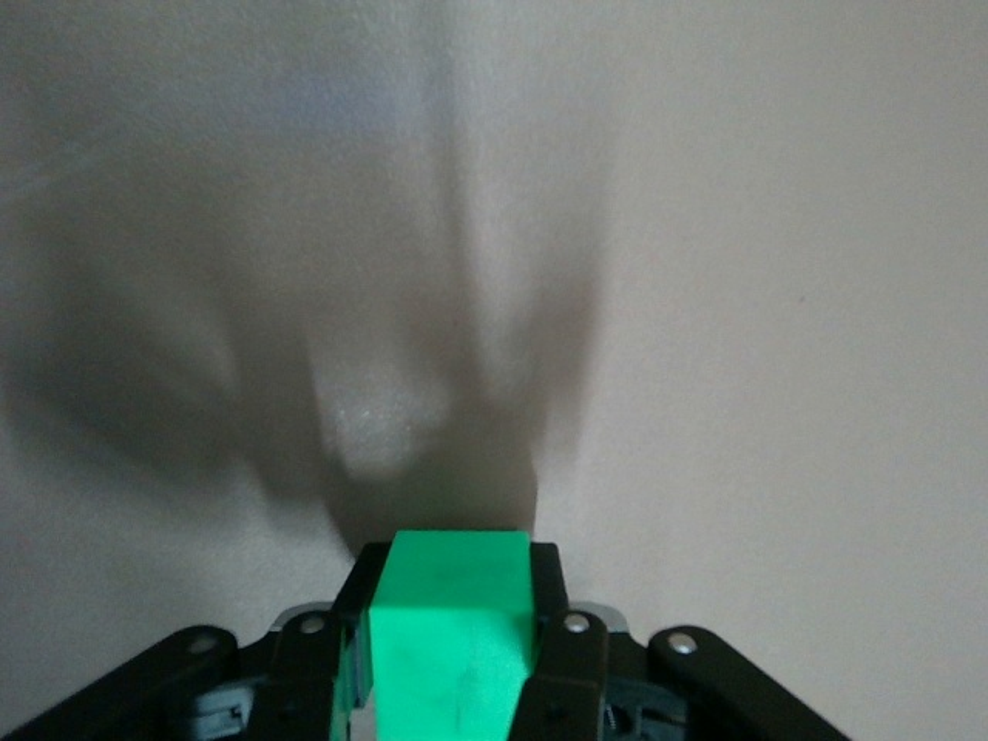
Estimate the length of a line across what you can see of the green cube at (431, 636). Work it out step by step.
Actual span: about 3.4 cm
Endpoints: (369, 636), (533, 636)
Span in the image = 533 - 369 = 164 px
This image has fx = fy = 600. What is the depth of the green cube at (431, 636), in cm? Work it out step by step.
Distance from the camera = focal length * actual span / span in the image = 600 * 3.4 / 164 = 12.4 cm
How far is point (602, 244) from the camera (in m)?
0.140
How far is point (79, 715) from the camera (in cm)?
9.1
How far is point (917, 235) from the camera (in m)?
0.153
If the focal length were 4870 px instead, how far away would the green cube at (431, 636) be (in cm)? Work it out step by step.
Distance from the camera = focal length * actual span / span in the image = 4870 * 3.4 / 164 = 101.0 cm
